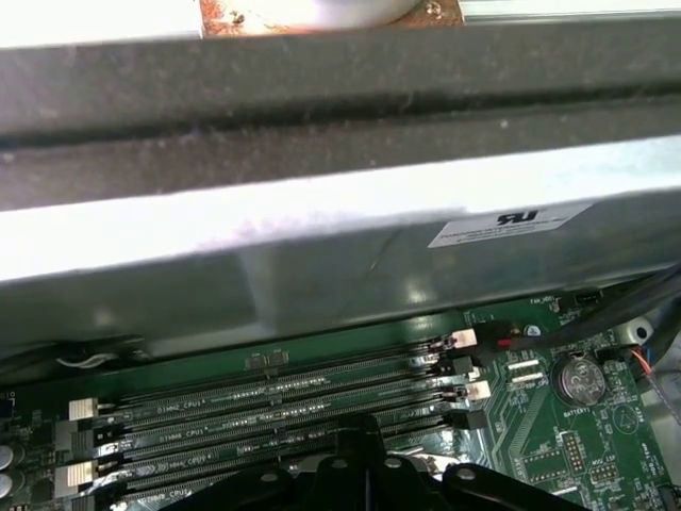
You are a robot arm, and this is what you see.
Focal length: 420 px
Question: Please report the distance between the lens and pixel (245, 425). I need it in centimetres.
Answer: Close to 16.3 centimetres.

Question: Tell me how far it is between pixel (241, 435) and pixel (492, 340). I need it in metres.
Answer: Approximately 0.105 metres.

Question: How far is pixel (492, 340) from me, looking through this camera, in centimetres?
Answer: Somewhere near 16.7 centimetres.

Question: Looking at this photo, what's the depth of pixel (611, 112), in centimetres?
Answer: Roughly 4.0 centimetres.

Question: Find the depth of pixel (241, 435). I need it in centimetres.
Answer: Somewhere near 16.2 centimetres.

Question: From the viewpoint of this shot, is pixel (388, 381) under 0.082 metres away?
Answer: no

